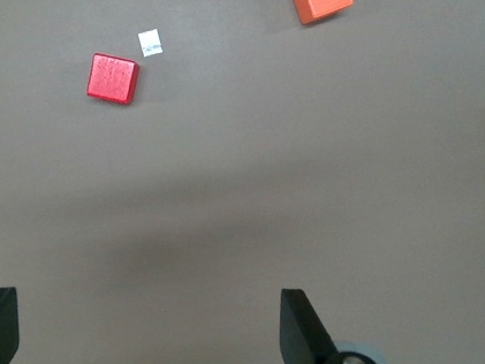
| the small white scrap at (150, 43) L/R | left |
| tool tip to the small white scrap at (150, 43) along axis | 40 centimetres |
